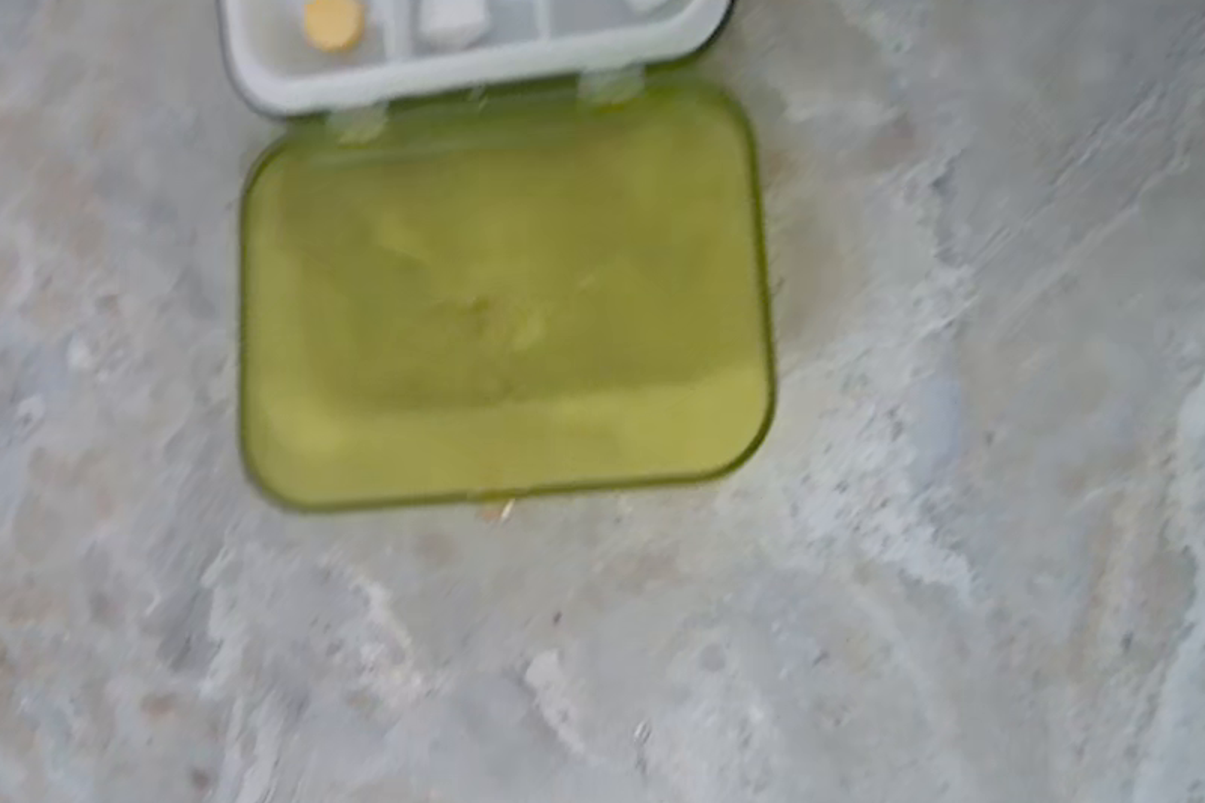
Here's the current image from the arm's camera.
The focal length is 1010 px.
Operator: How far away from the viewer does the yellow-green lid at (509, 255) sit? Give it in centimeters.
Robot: 20.1 cm.
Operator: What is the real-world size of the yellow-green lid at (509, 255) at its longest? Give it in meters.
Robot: 0.106 m.
